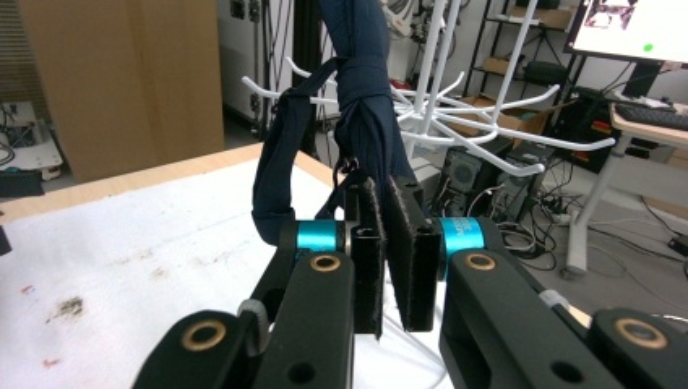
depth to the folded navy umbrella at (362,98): 0.12 m
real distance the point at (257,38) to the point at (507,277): 2.25 m
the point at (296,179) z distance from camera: 0.56 m
